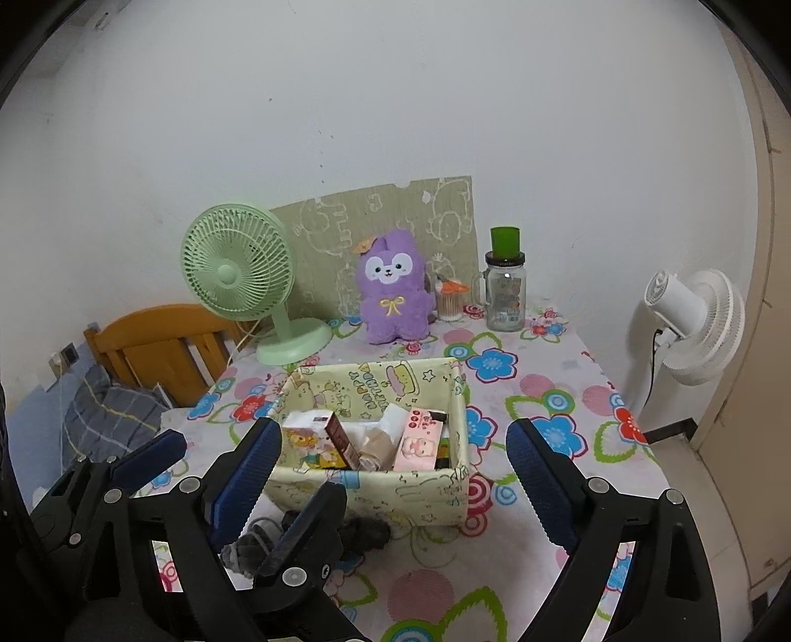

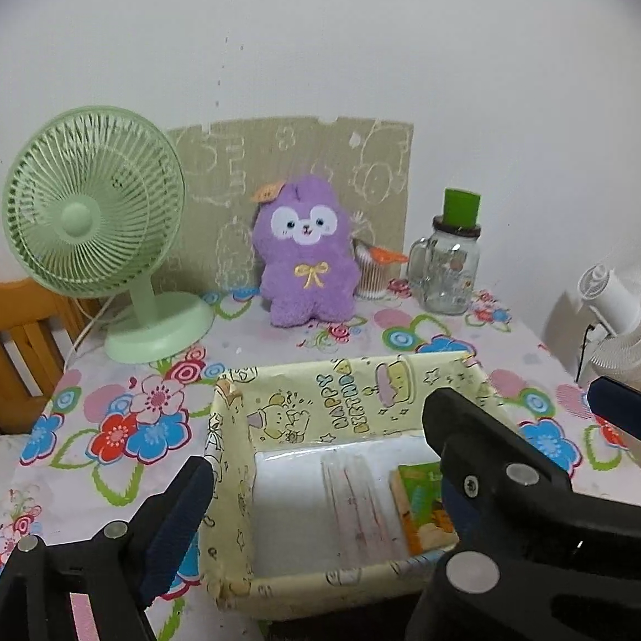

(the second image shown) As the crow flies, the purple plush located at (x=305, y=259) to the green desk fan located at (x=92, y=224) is 0.271 metres.
